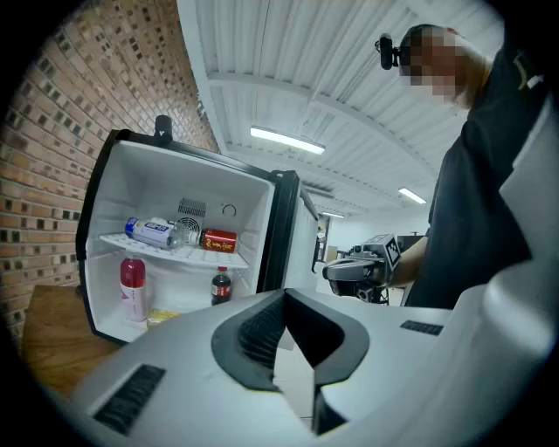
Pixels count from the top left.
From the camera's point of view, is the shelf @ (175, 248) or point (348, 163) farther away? Point (348, 163)
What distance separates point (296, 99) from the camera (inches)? 54.3in
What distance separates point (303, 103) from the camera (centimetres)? 143.0cm
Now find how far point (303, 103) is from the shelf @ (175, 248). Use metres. 2.120m
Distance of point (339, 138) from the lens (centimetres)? 194.2cm
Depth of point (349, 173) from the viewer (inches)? 116.7in
